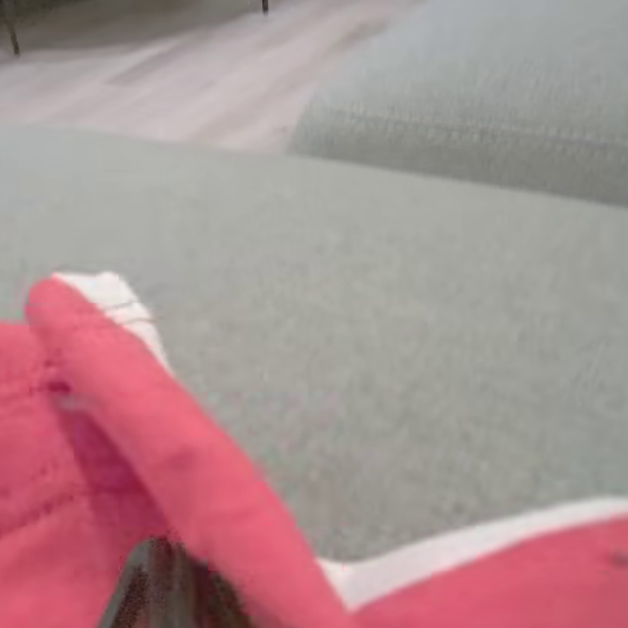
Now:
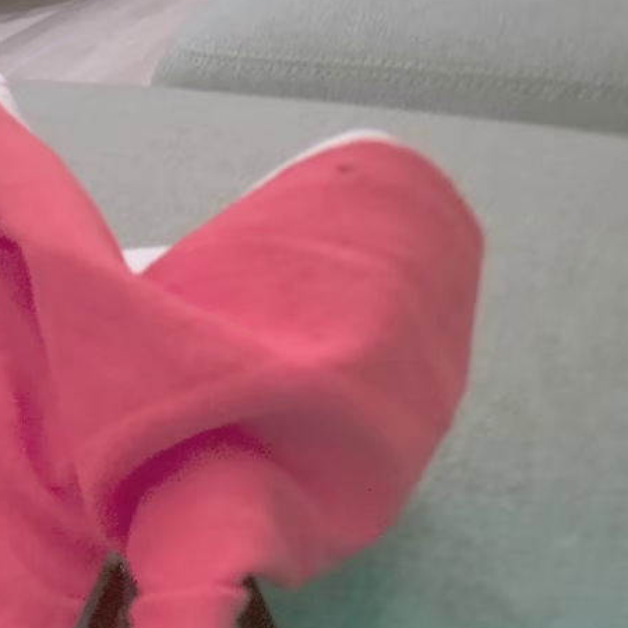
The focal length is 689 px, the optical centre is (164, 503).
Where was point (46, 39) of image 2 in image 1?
[168, 70]
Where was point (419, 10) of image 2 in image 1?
[603, 75]
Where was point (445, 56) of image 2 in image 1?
out of view
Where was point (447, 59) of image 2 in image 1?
out of view
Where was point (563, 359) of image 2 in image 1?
out of view
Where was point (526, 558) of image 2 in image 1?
out of view
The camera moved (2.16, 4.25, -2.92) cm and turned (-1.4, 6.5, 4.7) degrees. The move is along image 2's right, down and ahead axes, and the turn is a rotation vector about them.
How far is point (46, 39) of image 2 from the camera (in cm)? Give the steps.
Match in image 1: (168, 70)
Lens distortion: too large to triangulate
Estimated depth ~ 165.1 cm
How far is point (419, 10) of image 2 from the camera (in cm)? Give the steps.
Match in image 1: (603, 75)
Lens distortion: too large to triangulate
Estimated depth ~ 42.1 cm
